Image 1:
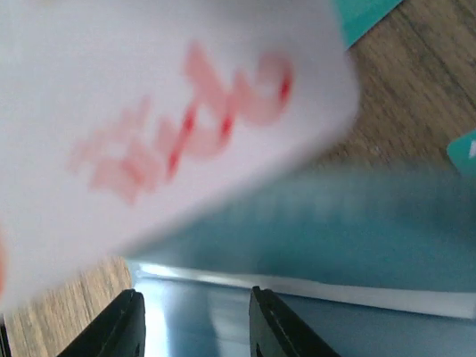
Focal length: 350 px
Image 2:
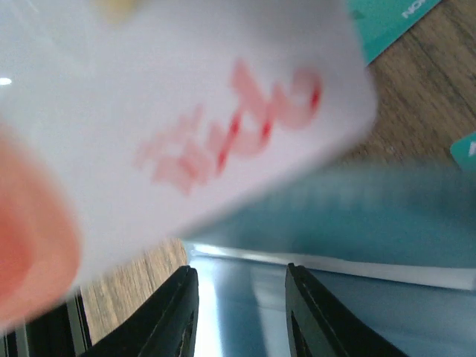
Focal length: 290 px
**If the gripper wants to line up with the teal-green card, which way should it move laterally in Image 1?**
right

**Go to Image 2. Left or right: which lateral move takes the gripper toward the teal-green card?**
right

